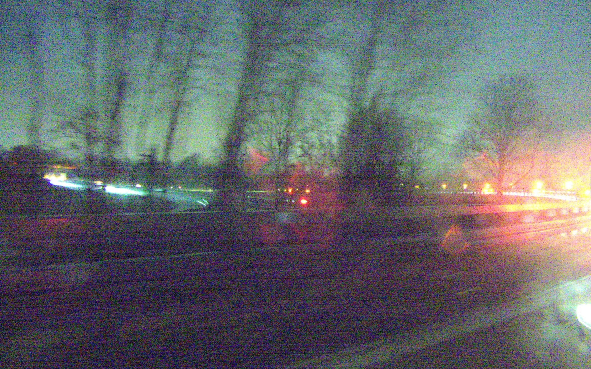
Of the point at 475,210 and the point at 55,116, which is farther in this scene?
the point at 55,116

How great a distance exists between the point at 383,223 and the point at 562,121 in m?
28.2

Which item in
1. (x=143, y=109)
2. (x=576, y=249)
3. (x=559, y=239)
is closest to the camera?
(x=576, y=249)

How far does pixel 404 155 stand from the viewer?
18300mm

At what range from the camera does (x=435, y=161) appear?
50.3 ft

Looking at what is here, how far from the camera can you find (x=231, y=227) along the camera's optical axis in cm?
364

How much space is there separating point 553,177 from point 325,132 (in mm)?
56459

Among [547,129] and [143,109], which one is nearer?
[143,109]

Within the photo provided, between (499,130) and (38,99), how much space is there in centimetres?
3000

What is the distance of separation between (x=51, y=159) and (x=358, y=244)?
22.7 metres

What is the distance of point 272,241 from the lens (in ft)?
57.2

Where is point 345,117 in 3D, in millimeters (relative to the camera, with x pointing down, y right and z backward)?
(-2588, 1873, -11841)

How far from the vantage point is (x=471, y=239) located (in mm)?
5616

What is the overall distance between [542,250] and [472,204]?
279 cm

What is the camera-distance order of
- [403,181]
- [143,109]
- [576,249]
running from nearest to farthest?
[576,249]
[143,109]
[403,181]

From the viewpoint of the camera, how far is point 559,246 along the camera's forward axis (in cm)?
778

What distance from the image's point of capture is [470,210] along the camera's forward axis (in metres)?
5.87

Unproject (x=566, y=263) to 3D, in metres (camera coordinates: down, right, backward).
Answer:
(1.54, 5.62, -6.34)

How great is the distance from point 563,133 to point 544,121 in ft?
6.08

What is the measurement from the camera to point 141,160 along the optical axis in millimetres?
16208

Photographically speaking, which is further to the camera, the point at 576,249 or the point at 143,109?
the point at 143,109

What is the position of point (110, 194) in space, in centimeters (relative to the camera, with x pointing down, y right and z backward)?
(24, -594, -964)

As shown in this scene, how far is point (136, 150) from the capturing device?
1604cm
